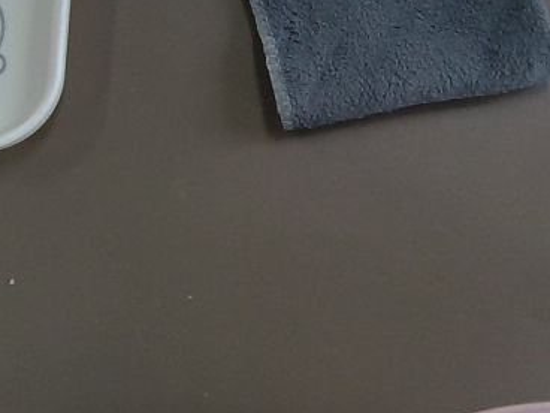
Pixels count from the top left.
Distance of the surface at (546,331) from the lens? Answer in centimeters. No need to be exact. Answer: roughly 28 centimeters
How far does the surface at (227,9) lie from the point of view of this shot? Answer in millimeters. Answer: roughly 309 millimeters
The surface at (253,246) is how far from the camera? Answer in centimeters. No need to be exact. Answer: roughly 30 centimeters
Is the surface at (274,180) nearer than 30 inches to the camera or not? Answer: yes
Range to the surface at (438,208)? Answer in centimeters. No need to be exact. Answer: roughly 29 centimeters
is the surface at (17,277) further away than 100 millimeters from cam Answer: yes
